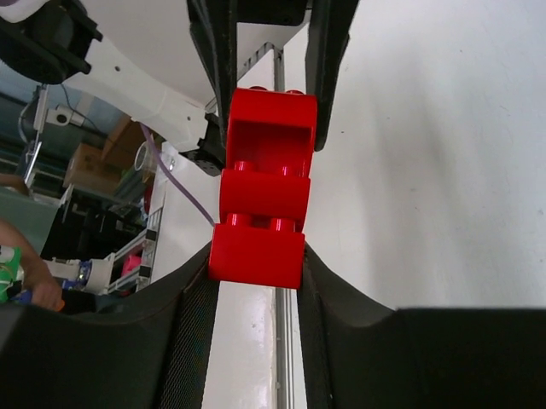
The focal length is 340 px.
Please report the distance between the lens and the spot at [341, 247]. -> about 432 mm
Compared with the spot at [506, 247], is the spot at [425, 269] closer to the camera? Write 1 for yes and 0 for no. -> 0
How far away does the spot at [412, 85] sit from the point where this was shot? -> about 423 mm
Looking at this photo, is the spot at [340, 133] or the spot at [310, 147] farther from where the picture was taken? -> the spot at [340, 133]
